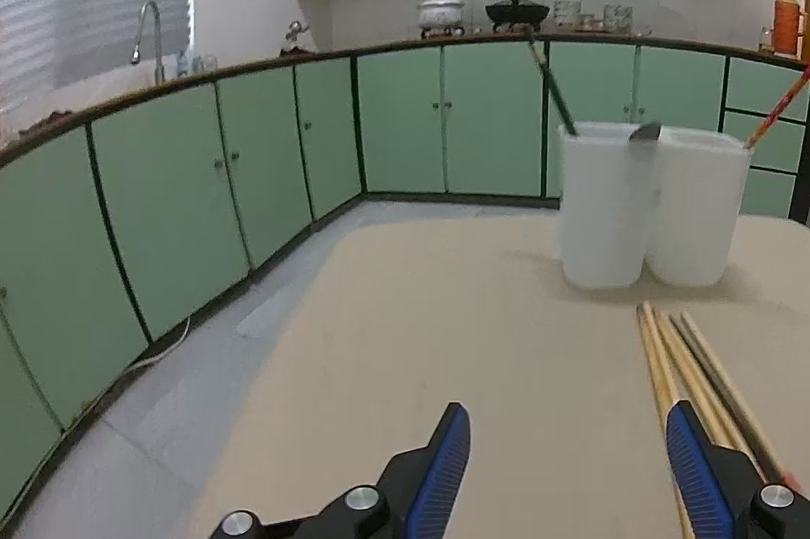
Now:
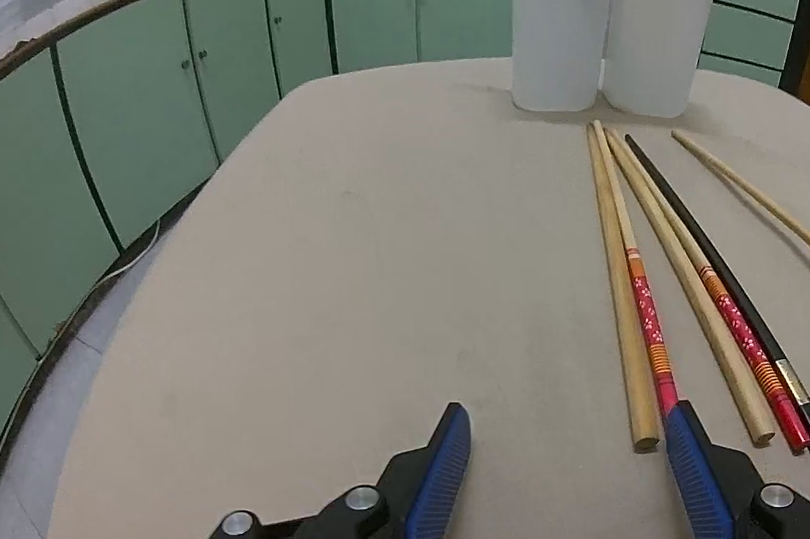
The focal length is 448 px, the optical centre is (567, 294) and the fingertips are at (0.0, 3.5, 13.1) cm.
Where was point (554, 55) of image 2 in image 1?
[604, 236]
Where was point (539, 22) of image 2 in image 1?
[592, 206]
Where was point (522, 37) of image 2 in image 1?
[571, 213]
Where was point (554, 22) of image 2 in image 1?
[605, 206]
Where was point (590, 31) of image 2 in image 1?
[636, 210]
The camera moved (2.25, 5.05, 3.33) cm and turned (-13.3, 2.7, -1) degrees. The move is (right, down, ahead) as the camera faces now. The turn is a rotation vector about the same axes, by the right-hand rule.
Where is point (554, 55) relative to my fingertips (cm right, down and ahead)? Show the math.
In image 1: (604, 236)
Lens distortion: too large to triangulate
Depth by eye ≈ 28.8 cm
Right of the camera ≈ -1.0 cm
Down from the camera ≈ -17.1 cm
From the fingertips = (right, down, depth) − fingertips = (-1.0, -17.1, 28.8) − (0.0, 3.5, 13.1) = (-1.0, -20.6, 15.7) cm
Between the fingers? no
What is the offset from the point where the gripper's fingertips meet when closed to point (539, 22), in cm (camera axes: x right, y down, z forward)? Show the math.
In image 1: (592, 206)
Lens distortion: too large to triangulate
Depth by eye ≈ 26.9 cm
Right of the camera ≈ -1.9 cm
Down from the camera ≈ -18.9 cm
From the fingertips = (right, down, depth) − fingertips = (-1.9, -18.9, 26.9) − (0.0, 3.5, 13.1) = (-1.9, -22.4, 13.8) cm
Between the fingers? no
